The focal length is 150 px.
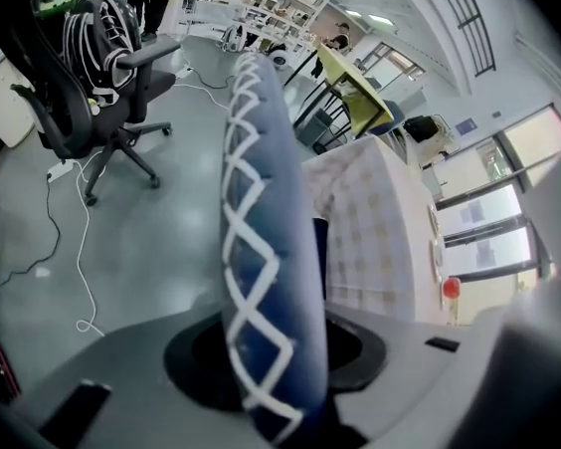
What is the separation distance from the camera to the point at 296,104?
156.1 cm

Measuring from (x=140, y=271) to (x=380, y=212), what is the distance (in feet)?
3.16

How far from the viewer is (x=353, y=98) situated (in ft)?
4.01

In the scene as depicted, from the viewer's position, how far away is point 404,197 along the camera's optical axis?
0.31 meters

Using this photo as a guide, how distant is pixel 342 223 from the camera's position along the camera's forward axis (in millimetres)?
428

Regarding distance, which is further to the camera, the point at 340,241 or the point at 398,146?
the point at 398,146

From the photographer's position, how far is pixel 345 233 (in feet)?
1.36

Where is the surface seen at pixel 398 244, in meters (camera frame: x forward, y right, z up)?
(0.269, 0.248, -0.042)

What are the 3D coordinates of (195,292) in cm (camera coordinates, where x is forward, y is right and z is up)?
(64.1, -41.9, -33.6)

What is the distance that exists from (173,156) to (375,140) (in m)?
1.02

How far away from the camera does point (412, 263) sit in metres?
0.24

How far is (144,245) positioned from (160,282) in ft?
0.65

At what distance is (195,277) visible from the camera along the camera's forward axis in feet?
2.17

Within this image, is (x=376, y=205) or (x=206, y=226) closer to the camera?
(x=376, y=205)

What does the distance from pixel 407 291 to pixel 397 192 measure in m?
0.21

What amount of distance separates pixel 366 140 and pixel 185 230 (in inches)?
33.24

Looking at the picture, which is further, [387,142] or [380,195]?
[387,142]

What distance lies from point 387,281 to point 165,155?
1.17 m

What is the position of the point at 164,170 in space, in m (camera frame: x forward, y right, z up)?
(0.707, -0.670, 0.314)

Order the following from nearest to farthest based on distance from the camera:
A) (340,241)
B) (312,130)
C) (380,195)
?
(380,195)
(340,241)
(312,130)

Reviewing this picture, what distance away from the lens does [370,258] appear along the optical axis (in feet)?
1.08

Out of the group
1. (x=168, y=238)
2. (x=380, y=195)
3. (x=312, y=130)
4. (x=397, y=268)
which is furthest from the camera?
(x=312, y=130)

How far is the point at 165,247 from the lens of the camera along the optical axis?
62.6 centimetres
